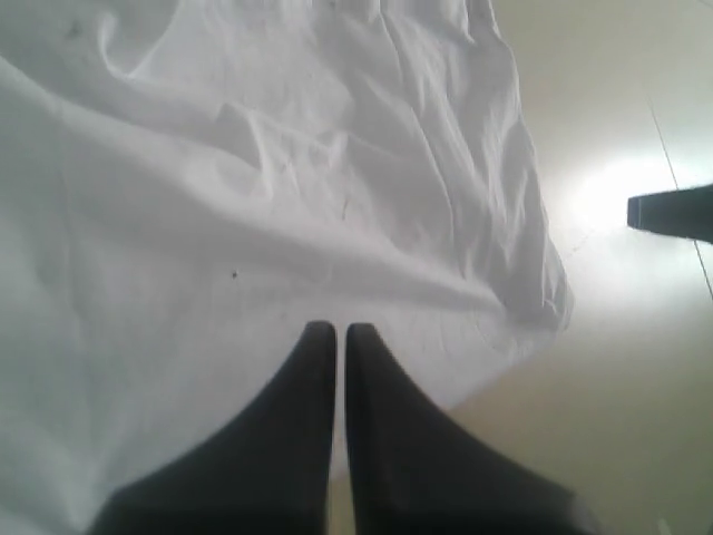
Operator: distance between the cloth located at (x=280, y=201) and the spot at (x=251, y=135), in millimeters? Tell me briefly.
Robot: Looks like 38 mm.
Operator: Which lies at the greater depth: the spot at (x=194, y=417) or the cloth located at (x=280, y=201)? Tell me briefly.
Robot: The cloth located at (x=280, y=201) is deeper.
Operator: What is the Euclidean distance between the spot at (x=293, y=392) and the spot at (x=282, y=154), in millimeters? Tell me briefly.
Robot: Estimated: 229 mm.
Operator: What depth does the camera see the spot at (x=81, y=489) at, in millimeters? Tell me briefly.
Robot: I'd estimate 211 mm.
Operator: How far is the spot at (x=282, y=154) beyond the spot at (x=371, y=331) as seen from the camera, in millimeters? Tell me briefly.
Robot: The spot at (x=282, y=154) sits 191 mm further back.
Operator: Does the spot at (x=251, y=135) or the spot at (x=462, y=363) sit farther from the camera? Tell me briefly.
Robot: The spot at (x=462, y=363) sits farther back.
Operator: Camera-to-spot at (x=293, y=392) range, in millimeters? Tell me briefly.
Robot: Estimated at 85 mm.
